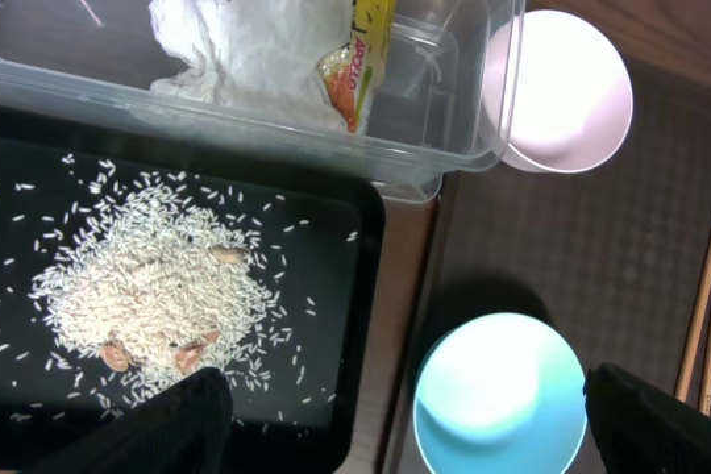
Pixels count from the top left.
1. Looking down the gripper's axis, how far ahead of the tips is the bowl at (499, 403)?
16.2 cm along the approach axis.
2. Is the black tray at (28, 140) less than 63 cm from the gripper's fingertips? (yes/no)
yes
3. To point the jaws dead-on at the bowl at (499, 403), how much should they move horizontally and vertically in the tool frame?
It's 7.1 cm right and 18.0 cm down in the gripper's frame.
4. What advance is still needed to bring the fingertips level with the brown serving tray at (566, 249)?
About 23.6 cm.
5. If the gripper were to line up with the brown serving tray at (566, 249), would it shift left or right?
From what I can see, right.
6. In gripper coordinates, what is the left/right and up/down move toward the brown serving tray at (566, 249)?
Go 13.1 cm right and 8.9 cm down.
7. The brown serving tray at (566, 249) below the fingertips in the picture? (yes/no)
No.
